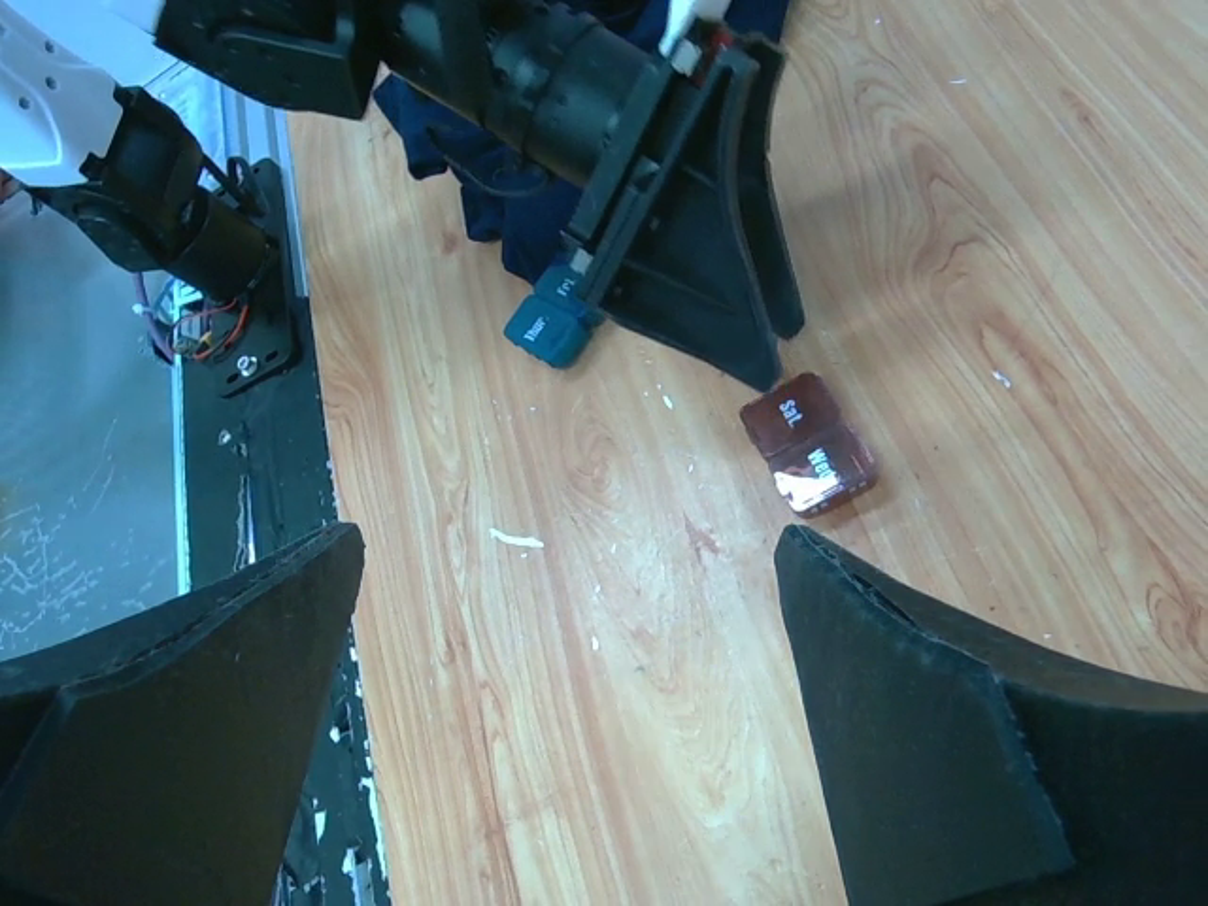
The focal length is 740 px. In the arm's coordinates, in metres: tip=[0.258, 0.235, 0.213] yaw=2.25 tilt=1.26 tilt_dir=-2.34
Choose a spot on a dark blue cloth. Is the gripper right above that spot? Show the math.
Dark blue cloth: pixel (438, 136)
Where the gripper would land: (749, 645)
Gap right in the image: about -0.150 m
Gap up in the image: about 0.289 m
Image right, in the arm's axes = (cos(yaw), sin(yaw)) = (cos(2.25), sin(2.25)) = (-0.628, 0.778)
Image up, in the arm's axes = (-sin(yaw), cos(yaw)) = (-0.778, -0.628)
Move = gap right * image right + gap up * image up = -0.150 * (-0.628, 0.778) + 0.289 * (-0.778, -0.628) = (-0.131, -0.298) m
Target = tip + move = (0.258, 0.235) + (-0.131, -0.298) = (0.127, -0.063) m
Length of the move = sqrt((-0.131)^2 + (-0.298)^2) = 0.326 m
Lined up (within 0.02 m)? 0.326 >= 0.02, so no
